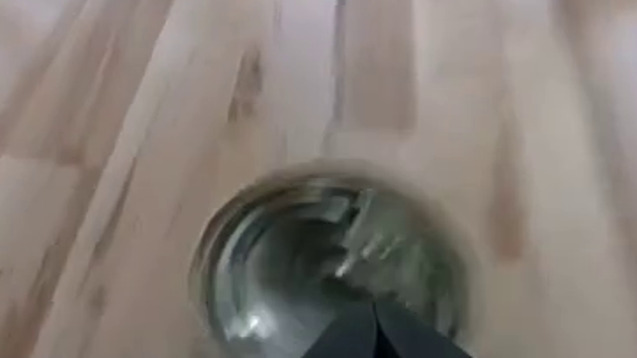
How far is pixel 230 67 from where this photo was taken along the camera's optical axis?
0.29m

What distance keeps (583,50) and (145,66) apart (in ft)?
0.80

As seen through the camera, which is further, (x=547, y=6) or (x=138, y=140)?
(x=547, y=6)

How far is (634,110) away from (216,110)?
8.61 inches

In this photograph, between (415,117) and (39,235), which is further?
(415,117)

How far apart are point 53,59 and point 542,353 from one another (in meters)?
0.26

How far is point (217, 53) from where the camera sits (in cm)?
29.9

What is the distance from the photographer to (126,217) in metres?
0.23

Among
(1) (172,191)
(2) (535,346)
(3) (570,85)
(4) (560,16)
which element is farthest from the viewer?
(4) (560,16)

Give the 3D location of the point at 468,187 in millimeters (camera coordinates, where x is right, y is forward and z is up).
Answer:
(67, 257, -4)

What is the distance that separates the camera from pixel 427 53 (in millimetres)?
317

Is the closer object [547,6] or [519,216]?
[519,216]

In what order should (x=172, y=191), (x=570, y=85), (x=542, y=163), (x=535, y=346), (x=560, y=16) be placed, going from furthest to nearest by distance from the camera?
(x=560, y=16) → (x=570, y=85) → (x=542, y=163) → (x=172, y=191) → (x=535, y=346)

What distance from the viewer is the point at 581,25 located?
0.35 meters

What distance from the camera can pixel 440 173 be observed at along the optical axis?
0.26m

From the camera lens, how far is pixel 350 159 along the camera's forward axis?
260 mm

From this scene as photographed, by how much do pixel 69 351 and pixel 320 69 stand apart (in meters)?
0.18

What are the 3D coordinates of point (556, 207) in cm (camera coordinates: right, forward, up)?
(10.7, 25.4, -1.3)

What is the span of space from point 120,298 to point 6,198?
6.8 cm

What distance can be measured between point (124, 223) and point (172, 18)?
137mm

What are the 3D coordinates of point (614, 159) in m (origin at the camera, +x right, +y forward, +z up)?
(0.145, 0.279, 0.009)

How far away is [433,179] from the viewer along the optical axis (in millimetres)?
258

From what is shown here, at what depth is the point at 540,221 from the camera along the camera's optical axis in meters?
0.25
